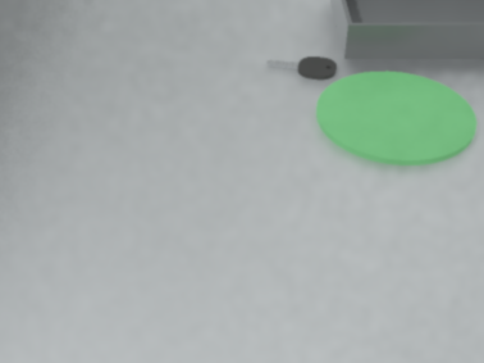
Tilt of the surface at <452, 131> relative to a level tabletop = 0 degrees
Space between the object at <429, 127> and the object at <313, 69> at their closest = 0.9 cm
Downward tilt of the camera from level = 40 degrees
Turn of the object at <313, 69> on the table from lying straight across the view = 12 degrees
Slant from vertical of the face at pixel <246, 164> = 90 degrees
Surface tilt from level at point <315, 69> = 2 degrees
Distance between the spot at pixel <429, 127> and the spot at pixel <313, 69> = 9.9 cm
